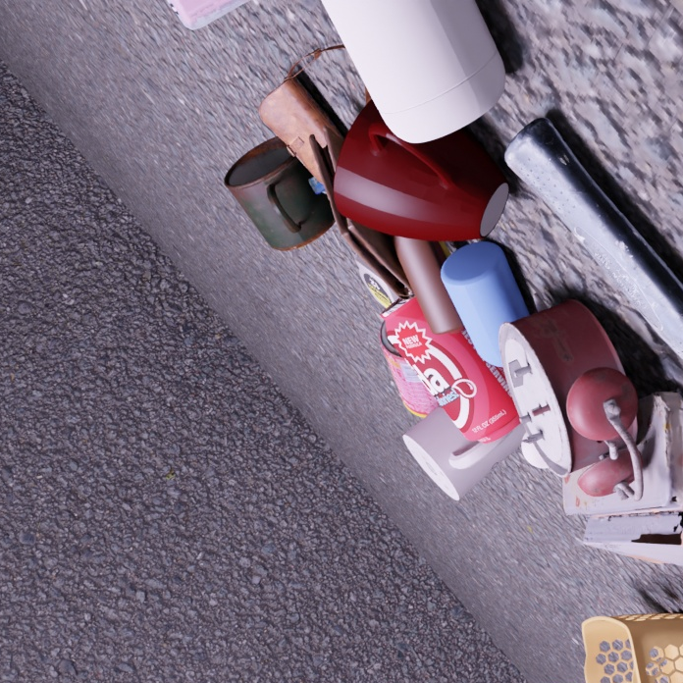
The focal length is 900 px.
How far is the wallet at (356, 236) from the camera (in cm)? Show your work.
Endpoints: (315, 116), (397, 299)
True size ~ 15.4 cm
Size in the image = sqrt((397 - 315)**2 + (299 - 116)**2) = 201 px
Depth = focal length * true size / size in the image = 900 * 15.4 / 201 = 69.0 cm
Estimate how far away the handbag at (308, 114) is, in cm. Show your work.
Endpoints: (323, 47), (324, 184)
True size ~ 10.5 cm
Size in the image = sqrt((324 - 323)**2 + (184 - 47)**2) = 137 px
Depth = focal length * true size / size in the image = 900 * 10.5 / 137 = 69.0 cm
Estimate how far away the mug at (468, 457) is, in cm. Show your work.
Endpoints: (440, 488), (516, 422)
True size ~ 9.8 cm
Size in the image = sqrt((516 - 440)**2 + (488 - 422)**2) = 101 px
Depth = focal length * true size / size in the image = 900 * 9.8 / 101 = 87.3 cm
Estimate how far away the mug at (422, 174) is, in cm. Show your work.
Endpoints: (339, 154), (504, 206)
True size ~ 10.4 cm
Size in the image = sqrt((504 - 339)**2 + (206 - 154)**2) = 173 px
Depth = focal length * true size / size in the image = 900 * 10.4 / 173 = 54.1 cm
